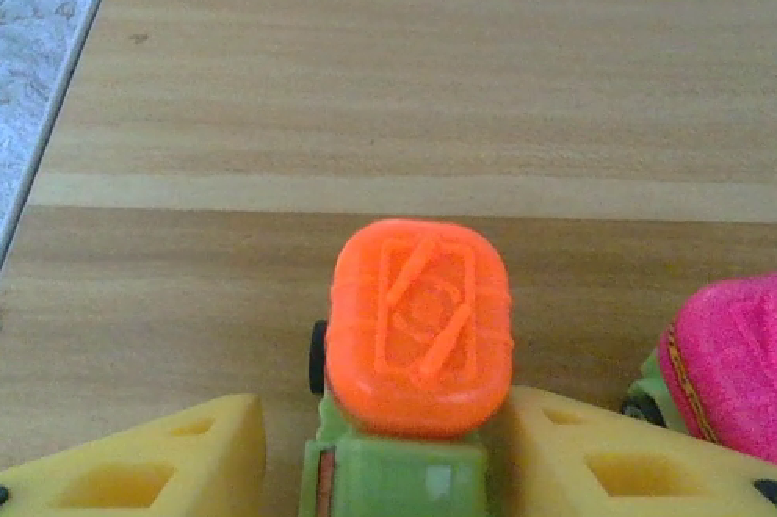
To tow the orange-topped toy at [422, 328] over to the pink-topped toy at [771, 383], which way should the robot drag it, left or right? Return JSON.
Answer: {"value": "right"}
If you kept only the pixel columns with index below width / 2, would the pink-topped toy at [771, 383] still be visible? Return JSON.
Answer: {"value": "no"}
